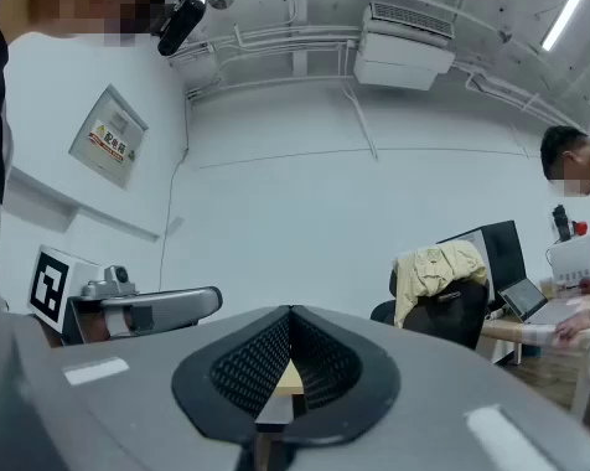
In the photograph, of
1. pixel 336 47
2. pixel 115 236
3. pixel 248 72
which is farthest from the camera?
pixel 248 72

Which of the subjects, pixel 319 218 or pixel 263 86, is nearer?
pixel 319 218

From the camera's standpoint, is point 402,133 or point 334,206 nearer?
point 334,206

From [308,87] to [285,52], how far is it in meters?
0.438

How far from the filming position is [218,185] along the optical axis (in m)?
1.445

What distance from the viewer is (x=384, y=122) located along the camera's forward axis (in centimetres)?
154.3

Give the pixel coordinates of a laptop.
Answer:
(526, 299)

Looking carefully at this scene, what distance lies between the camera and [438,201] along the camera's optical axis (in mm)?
1347

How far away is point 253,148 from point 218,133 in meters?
0.428

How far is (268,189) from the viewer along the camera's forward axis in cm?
142.1

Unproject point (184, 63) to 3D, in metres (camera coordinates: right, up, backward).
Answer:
(-1.056, 1.605, -1.191)

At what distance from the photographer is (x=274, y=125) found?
1547mm

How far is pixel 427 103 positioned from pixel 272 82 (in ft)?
5.869

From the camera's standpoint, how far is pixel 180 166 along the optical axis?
1453 mm

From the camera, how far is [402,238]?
129.5cm

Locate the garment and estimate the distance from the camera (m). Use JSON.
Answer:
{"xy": [436, 269], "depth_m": 0.492}

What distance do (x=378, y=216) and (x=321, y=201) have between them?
445 mm

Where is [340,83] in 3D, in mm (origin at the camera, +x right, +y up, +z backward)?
(501, 1618, -1621)

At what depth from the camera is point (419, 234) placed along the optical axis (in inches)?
50.94
